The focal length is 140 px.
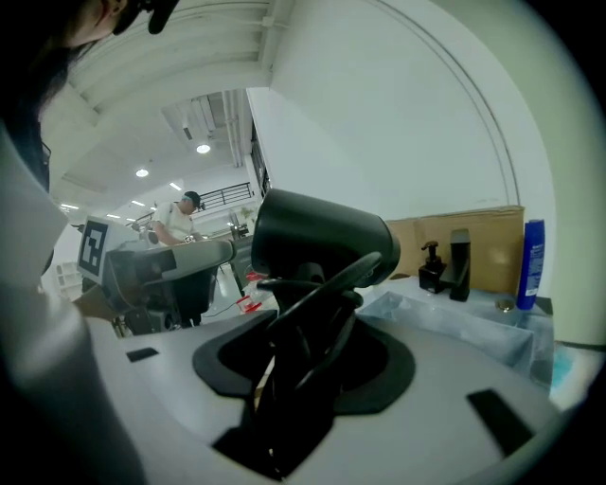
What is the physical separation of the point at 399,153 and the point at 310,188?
740mm

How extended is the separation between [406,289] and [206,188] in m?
6.675

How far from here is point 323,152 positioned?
0.774 meters

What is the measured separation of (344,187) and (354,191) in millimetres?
82

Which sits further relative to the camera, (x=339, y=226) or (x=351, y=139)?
(x=351, y=139)

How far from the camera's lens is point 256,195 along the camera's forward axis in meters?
4.991

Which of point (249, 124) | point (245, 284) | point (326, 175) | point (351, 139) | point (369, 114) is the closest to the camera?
point (369, 114)

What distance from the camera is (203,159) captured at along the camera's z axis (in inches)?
178.47

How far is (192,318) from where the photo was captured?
6.00 inches

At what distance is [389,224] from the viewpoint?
0.508 m

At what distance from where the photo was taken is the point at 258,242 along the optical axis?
0.104 m

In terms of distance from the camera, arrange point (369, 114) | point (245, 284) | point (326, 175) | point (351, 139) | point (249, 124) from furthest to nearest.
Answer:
point (249, 124), point (245, 284), point (326, 175), point (351, 139), point (369, 114)

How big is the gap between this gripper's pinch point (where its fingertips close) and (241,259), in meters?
1.256

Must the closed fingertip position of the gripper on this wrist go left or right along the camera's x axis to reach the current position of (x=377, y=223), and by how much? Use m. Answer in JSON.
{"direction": "right", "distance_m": 0.071}

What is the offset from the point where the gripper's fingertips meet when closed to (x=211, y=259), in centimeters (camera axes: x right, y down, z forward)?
(-8.4, -3.4, 2.2)

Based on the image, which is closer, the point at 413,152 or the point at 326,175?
the point at 413,152

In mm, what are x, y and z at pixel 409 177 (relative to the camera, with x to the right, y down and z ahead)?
(354, -209, 389)

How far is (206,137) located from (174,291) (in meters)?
6.123

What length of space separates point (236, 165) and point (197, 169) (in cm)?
158.4

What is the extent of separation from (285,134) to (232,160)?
17.369ft

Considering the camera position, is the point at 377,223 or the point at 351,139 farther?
the point at 351,139

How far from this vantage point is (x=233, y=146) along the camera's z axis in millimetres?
4388

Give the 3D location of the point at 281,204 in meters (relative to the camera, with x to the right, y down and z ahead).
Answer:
(-0.016, -0.027, 0.106)

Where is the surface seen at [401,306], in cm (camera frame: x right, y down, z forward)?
(30.8, 20.8, 37.5)

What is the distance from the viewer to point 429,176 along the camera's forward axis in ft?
1.073

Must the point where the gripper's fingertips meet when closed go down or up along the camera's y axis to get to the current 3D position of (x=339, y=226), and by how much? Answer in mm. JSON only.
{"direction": "up", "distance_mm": 63}

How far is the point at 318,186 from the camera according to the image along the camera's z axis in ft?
3.120
